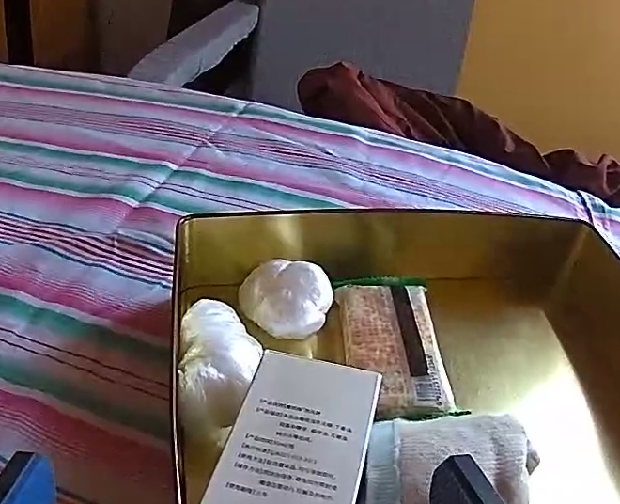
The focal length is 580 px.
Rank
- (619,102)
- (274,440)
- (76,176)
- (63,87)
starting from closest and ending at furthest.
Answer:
(274,440) < (76,176) < (63,87) < (619,102)

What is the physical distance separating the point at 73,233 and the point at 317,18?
2.513ft

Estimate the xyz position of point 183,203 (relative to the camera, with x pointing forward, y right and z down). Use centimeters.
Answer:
(41.2, -9.1, -3.6)

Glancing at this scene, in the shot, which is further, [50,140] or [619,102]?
[619,102]

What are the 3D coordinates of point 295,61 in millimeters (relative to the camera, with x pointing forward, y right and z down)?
(1027, -21, -351)

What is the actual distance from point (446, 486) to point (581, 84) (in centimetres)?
101.6

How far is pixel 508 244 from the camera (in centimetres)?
36.8

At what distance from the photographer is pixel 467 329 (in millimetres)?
340

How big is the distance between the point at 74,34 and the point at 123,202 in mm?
1013

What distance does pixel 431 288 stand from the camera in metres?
0.37

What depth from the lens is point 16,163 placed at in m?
0.44

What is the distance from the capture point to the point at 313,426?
0.20 metres

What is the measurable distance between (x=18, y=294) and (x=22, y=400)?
85mm

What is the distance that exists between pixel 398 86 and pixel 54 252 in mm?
473

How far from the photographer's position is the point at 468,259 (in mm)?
370

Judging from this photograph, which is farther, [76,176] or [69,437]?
[76,176]

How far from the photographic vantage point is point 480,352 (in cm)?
32.6

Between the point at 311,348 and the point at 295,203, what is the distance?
0.500 ft

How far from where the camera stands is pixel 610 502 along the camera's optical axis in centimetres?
25.0

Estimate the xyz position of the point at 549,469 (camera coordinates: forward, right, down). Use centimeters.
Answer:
(26.4, 12.5, 10.7)

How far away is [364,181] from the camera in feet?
1.54

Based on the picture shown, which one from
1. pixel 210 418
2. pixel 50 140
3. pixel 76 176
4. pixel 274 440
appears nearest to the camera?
pixel 274 440

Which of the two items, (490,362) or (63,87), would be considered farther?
(63,87)
